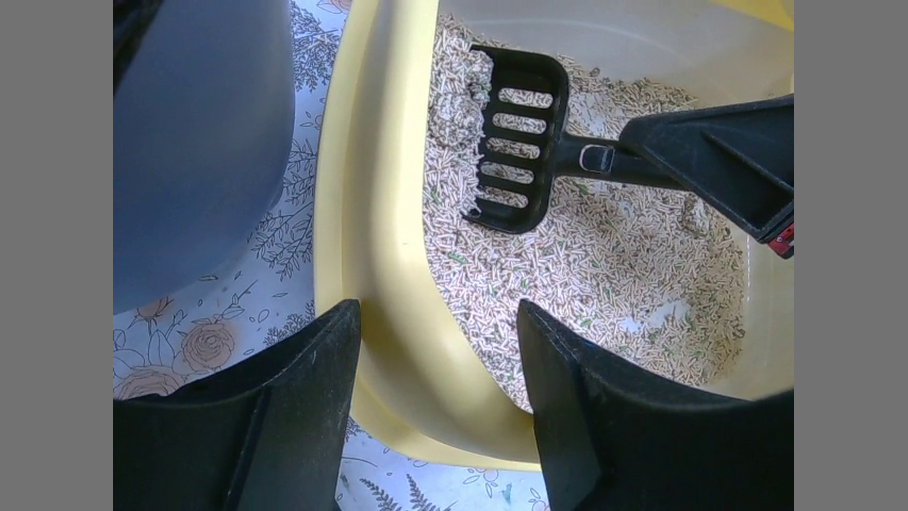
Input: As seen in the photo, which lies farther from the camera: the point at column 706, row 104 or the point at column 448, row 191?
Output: The point at column 706, row 104.
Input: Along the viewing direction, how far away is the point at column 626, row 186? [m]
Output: Approximately 0.308 m.
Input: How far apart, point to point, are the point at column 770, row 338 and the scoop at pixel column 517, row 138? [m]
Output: Approximately 0.248 m.
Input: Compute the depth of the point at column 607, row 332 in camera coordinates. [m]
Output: Approximately 0.286 m.
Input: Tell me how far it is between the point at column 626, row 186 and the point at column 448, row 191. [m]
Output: Approximately 0.146 m.
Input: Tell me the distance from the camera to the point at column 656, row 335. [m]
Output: Approximately 0.298 m.
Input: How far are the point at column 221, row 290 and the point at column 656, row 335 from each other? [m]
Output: Approximately 0.290 m.
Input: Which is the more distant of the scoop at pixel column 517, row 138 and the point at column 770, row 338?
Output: The point at column 770, row 338.
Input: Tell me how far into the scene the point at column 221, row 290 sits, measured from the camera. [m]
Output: Approximately 0.241 m.
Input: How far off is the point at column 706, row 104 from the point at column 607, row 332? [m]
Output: Approximately 0.209 m.
